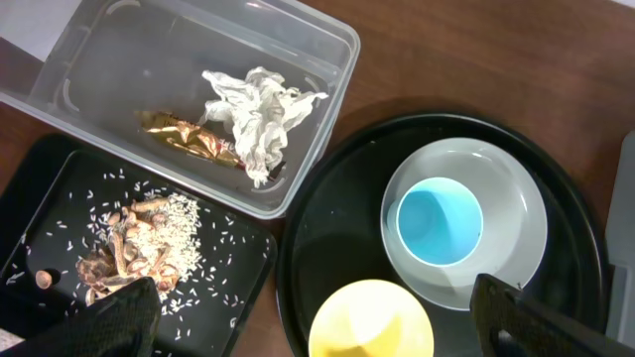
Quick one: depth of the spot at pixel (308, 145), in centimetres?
Depth: 37.1 centimetres.
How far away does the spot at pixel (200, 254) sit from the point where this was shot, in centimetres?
Depth: 35.2 centimetres.
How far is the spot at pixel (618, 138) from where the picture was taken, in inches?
Estimated at 15.6 inches.
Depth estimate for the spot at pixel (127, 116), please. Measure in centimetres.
Somewhere near 36.4 centimetres.
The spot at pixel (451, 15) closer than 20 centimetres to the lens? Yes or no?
No.
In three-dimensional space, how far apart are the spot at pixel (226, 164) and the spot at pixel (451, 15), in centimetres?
It comes to 33.7 centimetres.
